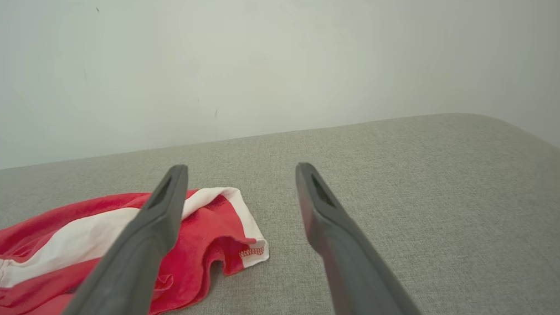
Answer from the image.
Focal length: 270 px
* **distance camera to pixel 548,83:** 59 centimetres
* **pixel 402,133 to pixel 540,98 straight line:** 43 centimetres
* **nearest pick (pixel 443,252, pixel 556,164):** pixel 443,252
